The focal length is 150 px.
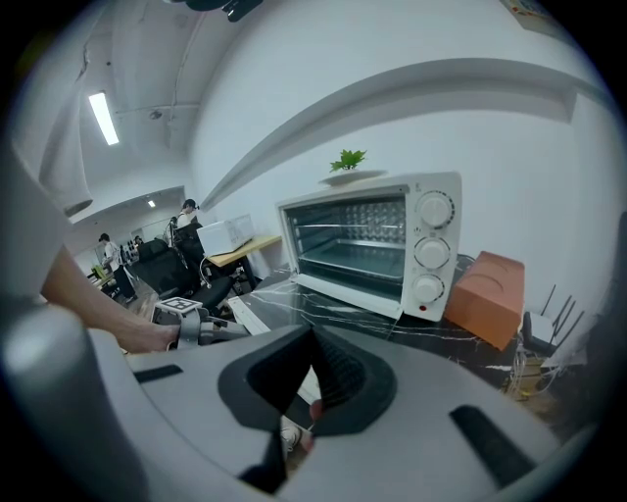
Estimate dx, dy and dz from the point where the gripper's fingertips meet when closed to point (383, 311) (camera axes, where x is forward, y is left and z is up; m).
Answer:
(0.154, -0.140, -0.064)

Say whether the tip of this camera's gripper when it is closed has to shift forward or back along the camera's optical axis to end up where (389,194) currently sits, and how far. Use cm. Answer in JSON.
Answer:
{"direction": "forward", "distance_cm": 10.1}

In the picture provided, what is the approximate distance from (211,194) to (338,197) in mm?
2569

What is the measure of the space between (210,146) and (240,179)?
767 mm

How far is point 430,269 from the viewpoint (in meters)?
0.19

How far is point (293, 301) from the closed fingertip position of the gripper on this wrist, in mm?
313

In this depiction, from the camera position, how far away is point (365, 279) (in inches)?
11.92

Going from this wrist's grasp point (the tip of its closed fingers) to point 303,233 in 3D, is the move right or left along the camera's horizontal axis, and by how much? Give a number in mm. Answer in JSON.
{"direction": "left", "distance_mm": 31}

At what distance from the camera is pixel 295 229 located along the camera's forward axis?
17.32 inches

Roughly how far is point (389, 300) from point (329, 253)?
250 millimetres

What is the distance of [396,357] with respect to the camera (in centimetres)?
5.9

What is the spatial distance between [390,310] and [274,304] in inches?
11.79

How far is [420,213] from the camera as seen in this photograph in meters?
0.18

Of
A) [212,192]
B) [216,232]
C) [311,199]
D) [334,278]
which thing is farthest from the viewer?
[212,192]

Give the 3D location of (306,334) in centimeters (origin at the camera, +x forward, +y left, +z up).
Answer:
(9.3, 0.6, -5.7)

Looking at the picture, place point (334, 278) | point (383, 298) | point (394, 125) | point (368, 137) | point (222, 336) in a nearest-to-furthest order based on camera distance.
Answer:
point (222, 336), point (383, 298), point (334, 278), point (394, 125), point (368, 137)

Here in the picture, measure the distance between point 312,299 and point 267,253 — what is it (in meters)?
1.35

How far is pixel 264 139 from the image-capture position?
85.2 centimetres

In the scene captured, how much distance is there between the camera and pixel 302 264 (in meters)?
0.44

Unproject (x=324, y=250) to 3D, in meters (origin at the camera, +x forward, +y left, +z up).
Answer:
(0.519, -0.034, 0.003)

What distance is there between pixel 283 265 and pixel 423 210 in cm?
59.0

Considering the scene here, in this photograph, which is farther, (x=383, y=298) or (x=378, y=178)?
(x=383, y=298)

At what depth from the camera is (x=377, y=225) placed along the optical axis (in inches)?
18.54

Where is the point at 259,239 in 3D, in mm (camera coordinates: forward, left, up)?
(1369, 542, 113)

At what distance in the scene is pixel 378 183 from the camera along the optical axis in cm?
20.6

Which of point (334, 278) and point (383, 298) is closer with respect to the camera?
point (383, 298)

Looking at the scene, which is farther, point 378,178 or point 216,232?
point 216,232
